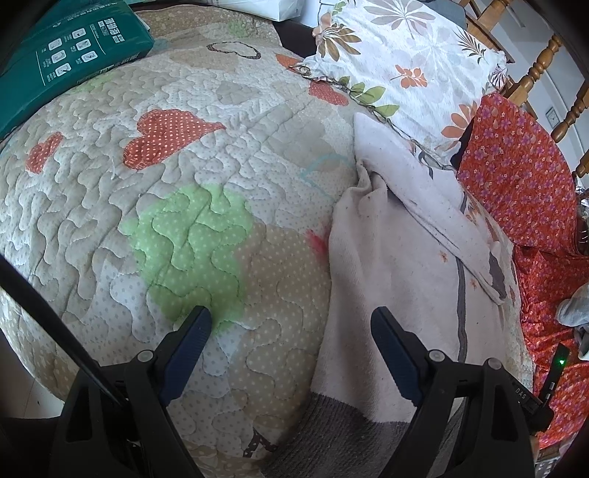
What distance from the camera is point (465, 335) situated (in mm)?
192

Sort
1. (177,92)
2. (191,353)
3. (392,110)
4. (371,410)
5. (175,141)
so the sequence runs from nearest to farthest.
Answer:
(191,353)
(371,410)
(175,141)
(177,92)
(392,110)

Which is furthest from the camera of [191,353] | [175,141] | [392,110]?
[392,110]

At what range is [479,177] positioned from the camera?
47.5 centimetres

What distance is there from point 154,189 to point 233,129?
10.3cm

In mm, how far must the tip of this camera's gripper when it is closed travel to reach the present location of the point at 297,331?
19

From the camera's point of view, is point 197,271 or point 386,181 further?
point 386,181

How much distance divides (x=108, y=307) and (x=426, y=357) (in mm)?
152

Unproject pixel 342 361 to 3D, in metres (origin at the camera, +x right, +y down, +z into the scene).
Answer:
(0.032, 0.072, 0.125)

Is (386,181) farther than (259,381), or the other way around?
(386,181)

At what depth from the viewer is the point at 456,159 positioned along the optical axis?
1.556 ft

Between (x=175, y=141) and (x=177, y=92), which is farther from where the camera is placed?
(x=177, y=92)

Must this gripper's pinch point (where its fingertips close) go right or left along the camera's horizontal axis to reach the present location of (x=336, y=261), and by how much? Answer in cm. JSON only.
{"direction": "right", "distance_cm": 3.2}

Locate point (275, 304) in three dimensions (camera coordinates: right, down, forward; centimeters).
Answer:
(-1.0, 3.5, 13.3)

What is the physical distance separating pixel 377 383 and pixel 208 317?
110mm

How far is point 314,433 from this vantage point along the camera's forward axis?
10.2 cm

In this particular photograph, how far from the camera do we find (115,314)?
0.299 feet

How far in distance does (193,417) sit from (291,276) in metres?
0.11

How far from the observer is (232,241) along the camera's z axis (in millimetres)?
140

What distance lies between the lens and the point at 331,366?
0.12 m

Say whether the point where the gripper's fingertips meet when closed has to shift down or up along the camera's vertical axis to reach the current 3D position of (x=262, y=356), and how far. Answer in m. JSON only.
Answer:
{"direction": "down", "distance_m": 0.029}

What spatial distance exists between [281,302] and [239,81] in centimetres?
29.4

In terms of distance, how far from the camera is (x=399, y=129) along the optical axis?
1.301 ft

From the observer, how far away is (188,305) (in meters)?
0.11

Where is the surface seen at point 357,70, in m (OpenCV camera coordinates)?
(0.135, -0.358, 0.342)

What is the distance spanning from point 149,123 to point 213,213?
119 millimetres

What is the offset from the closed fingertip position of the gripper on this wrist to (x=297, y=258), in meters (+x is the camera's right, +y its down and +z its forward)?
(0.005, -0.026, 0.025)
